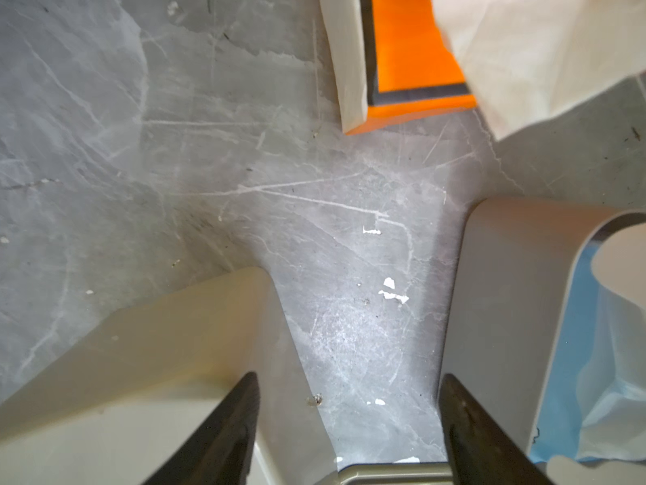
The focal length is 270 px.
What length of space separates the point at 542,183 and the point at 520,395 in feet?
0.458

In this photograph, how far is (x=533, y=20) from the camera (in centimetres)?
6.2

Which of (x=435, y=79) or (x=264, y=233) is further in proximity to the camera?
(x=264, y=233)

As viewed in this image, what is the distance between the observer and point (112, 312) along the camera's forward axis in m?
0.187

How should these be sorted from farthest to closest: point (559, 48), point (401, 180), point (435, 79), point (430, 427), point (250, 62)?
point (430, 427) > point (401, 180) > point (250, 62) > point (435, 79) > point (559, 48)

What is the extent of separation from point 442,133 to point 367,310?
12.7 centimetres

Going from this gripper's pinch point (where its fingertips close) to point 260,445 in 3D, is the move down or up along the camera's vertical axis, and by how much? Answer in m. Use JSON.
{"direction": "down", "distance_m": 0.024}

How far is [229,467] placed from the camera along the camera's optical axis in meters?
0.083

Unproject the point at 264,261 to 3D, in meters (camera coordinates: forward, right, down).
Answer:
(0.186, -0.038, 0.012)

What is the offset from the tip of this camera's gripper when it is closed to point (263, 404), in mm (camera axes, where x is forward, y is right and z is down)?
(18, -32, 14)

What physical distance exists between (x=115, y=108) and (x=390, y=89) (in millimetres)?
157

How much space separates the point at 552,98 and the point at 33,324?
10.88 inches

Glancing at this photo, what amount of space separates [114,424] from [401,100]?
14.6cm

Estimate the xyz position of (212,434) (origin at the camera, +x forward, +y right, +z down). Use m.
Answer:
(0.073, -0.028, 0.046)

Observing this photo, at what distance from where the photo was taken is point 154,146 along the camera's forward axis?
0.545 feet

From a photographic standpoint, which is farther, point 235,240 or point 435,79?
point 235,240

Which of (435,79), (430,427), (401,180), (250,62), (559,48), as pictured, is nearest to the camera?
(559,48)

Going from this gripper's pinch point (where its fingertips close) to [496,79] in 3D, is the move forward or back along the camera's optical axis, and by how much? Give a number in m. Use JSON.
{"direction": "back", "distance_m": 0.037}

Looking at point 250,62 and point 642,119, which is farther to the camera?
point 642,119

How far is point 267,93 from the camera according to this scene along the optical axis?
6.41 inches

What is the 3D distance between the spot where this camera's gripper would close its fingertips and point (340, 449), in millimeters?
172

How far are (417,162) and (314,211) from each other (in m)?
0.076

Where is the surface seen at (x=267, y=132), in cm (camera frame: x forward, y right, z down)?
(16.8, -3.3, -6.3)

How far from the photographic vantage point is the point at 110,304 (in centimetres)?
18.6

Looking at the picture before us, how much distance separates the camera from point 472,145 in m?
0.176

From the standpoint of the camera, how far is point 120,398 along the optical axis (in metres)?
0.100

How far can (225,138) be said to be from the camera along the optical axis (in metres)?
0.167
